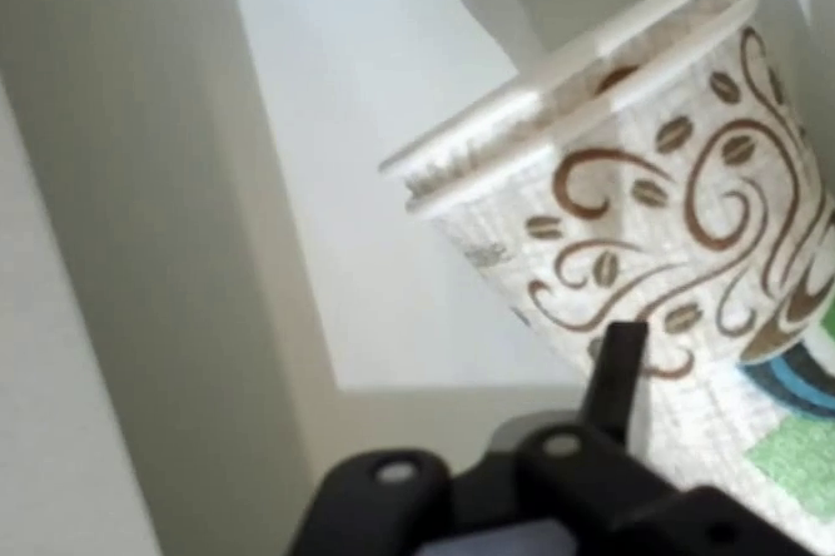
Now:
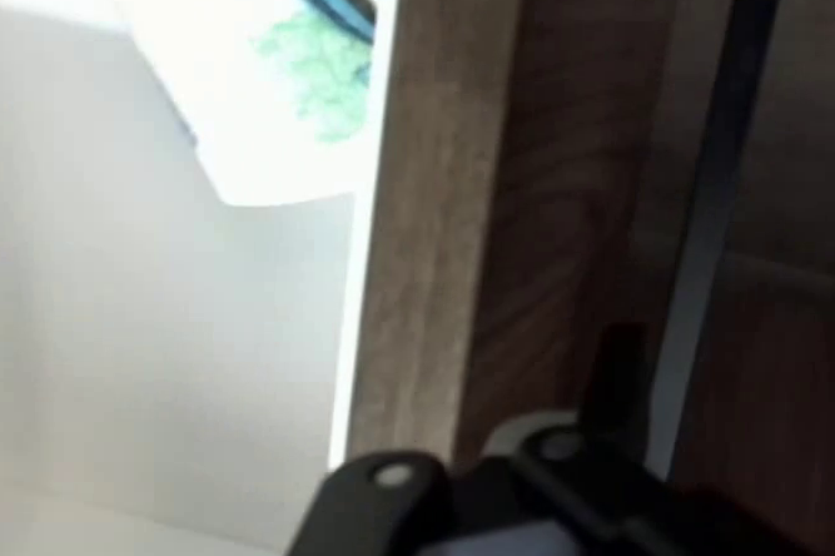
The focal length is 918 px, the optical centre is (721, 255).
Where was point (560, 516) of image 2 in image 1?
on the gripper
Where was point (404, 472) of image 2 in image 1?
on the gripper
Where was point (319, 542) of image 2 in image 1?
on the gripper
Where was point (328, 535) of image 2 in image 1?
on the gripper
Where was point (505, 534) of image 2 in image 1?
on the gripper
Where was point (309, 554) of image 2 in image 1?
on the gripper
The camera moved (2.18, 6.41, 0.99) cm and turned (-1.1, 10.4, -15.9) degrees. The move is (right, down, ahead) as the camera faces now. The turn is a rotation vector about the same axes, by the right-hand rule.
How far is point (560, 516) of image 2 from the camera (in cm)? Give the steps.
Same point in image 1: it moves with the camera, so can't triangulate
Depth by eye ≈ 10.6 cm
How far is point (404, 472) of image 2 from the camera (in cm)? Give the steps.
Same point in image 1: it moves with the camera, so can't triangulate
Depth by eye ≈ 10.6 cm
